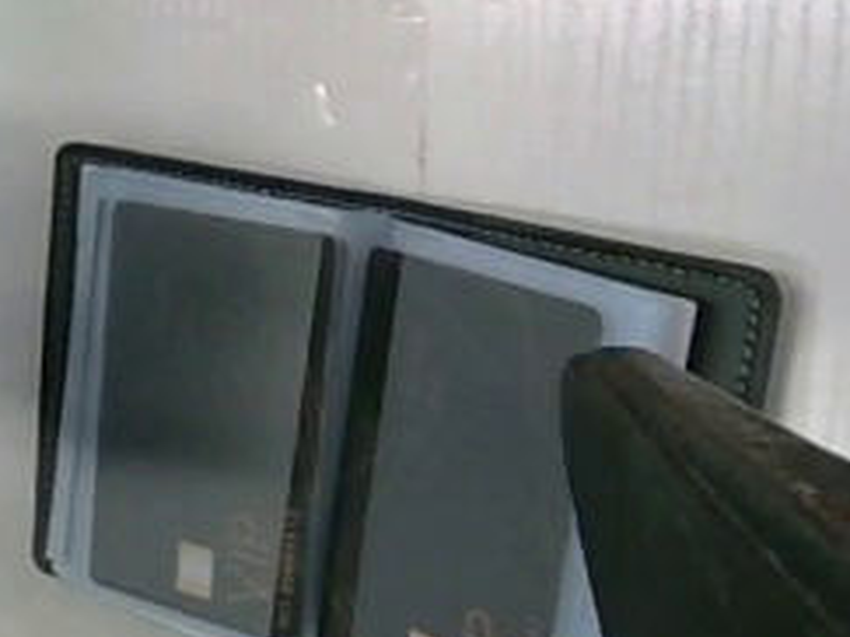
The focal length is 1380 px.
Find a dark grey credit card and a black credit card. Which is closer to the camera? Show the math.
Dark grey credit card: pixel (218, 302), depth: about 28.1 cm
Black credit card: pixel (452, 554), depth: about 25.2 cm
Depths: 25.2 < 28.1
Closer to the camera: black credit card
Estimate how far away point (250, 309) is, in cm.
27.7
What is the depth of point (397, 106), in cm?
27.0
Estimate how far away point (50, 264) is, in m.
0.314
